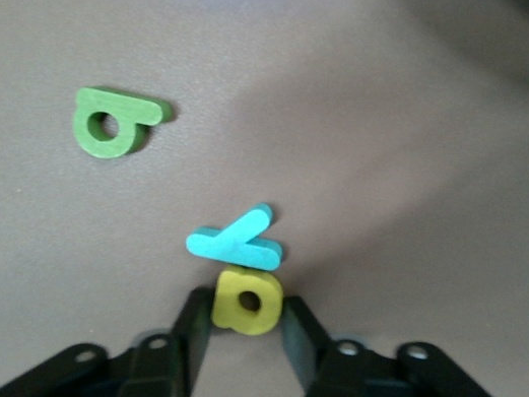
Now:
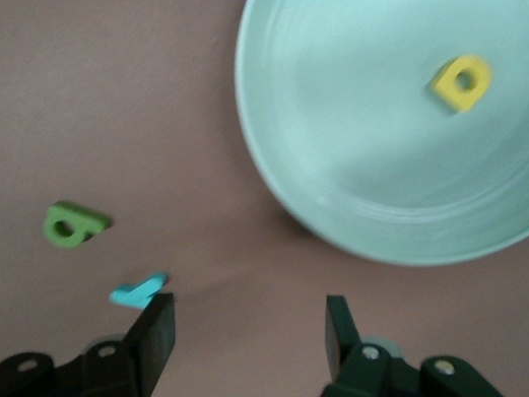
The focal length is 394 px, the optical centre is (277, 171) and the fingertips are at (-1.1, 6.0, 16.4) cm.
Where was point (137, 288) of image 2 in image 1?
[227, 229]
